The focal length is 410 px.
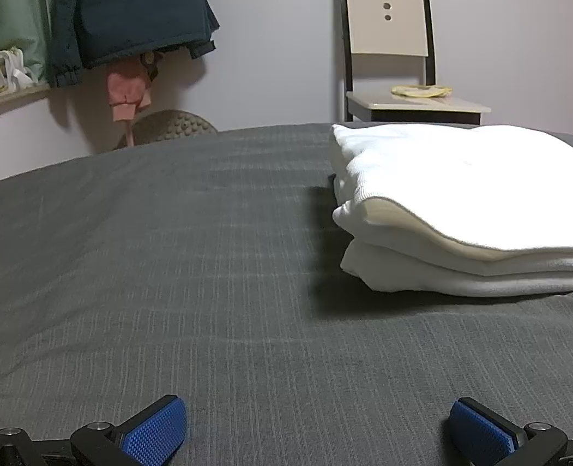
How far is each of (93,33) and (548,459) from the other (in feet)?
4.624

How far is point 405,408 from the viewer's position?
172 mm

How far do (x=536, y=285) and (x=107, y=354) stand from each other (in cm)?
26.0

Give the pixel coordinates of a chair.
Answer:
(387,46)

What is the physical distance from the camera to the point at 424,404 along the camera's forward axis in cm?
17.2

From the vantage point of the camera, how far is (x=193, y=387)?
19.7 centimetres

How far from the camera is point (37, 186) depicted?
1.791ft

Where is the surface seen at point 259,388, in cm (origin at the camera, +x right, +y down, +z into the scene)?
(-1.4, 7.6, 19.4)

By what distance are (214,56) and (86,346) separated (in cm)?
155.8

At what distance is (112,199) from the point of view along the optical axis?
1.472ft

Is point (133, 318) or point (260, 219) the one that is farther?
point (260, 219)

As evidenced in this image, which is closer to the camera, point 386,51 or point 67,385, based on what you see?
point 67,385

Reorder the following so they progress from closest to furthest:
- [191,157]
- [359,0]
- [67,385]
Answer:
[67,385] → [191,157] → [359,0]

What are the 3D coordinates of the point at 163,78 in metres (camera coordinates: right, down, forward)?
(-0.508, -0.648, 1.573)

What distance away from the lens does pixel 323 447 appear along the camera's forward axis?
159 millimetres

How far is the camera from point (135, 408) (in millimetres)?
185

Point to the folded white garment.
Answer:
[494,210]

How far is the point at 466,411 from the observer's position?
0.120m

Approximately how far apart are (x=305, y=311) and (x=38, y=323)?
0.191 m

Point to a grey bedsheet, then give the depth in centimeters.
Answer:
[156, 281], 28.9 centimeters
